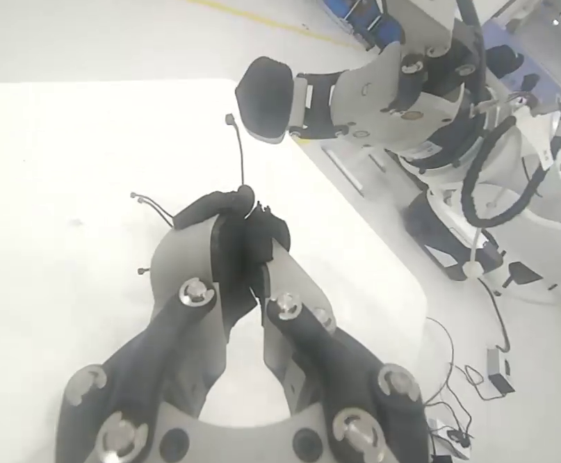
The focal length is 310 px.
Input: The spot at pixel (x=206, y=252) — depth (mm)?
Output: About 108 mm from the camera.
Input: The spot at pixel (x=207, y=175) — depth (mm)?
Output: The depth is 432 mm.
Input: quick check: the spot at pixel (x=119, y=7) or the spot at pixel (x=509, y=315) closer to cam?
Output: Looks like the spot at pixel (x=119, y=7).
Input: Is it the spot at pixel (x=220, y=90) or the spot at pixel (x=235, y=14) that's closer to the camera?
Output: The spot at pixel (x=220, y=90), I think.
Input: Could you work out the distance between the spot at pixel (x=220, y=90) and the spot at pixel (x=235, y=14) (mm)?
Output: Somewhere around 2817 mm.
